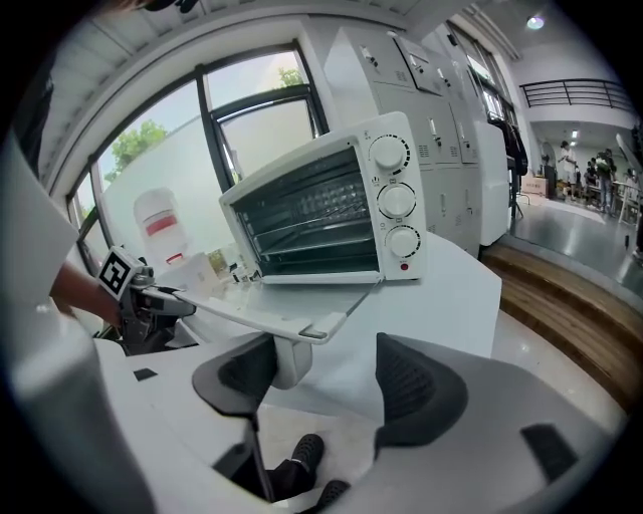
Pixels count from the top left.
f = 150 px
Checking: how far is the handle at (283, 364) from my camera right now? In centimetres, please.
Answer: 8 centimeters
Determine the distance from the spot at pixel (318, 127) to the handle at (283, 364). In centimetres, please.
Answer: 159 centimeters
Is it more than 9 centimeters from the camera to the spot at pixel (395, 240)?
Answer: yes
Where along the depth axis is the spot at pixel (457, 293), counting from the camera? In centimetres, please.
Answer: 21 centimeters
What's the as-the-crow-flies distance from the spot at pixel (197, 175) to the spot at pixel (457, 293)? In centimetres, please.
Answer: 177 centimeters
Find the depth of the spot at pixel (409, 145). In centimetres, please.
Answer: 16 centimeters
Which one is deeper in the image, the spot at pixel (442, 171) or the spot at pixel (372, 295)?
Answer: the spot at pixel (442, 171)
